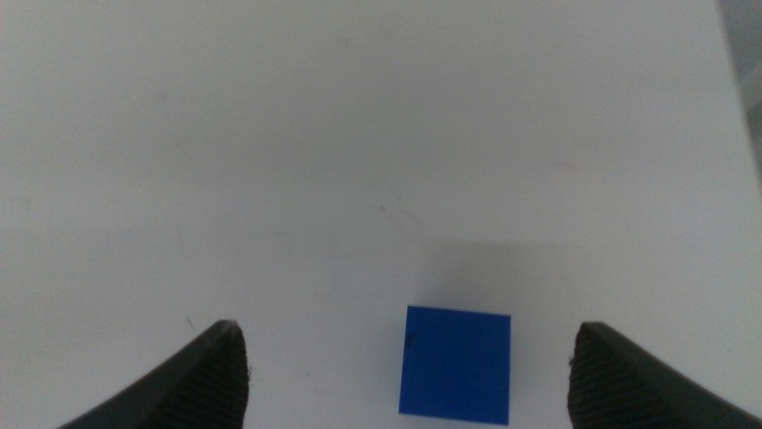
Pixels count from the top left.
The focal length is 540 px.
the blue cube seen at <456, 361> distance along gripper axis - 4.2 inches
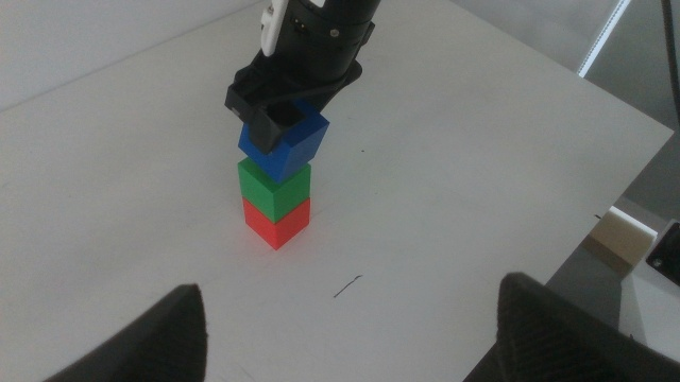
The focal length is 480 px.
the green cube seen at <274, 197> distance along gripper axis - 12.4 inches
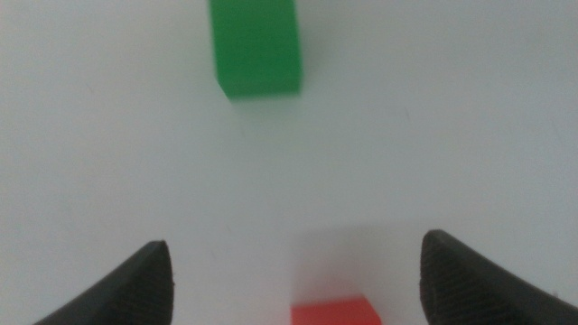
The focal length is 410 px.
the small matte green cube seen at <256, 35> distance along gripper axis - 5.4 inches
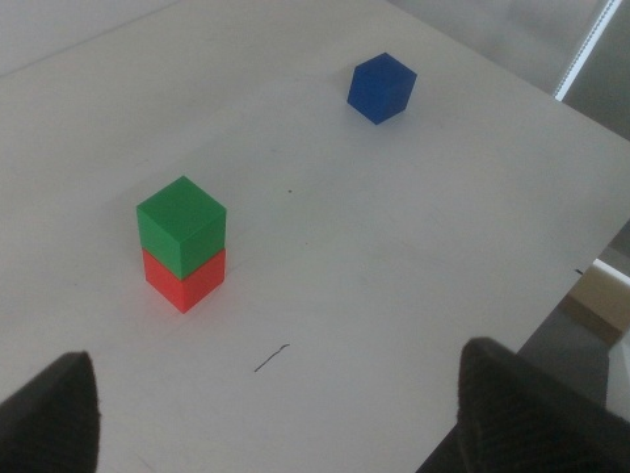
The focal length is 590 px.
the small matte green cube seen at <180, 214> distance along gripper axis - 13.1 inches
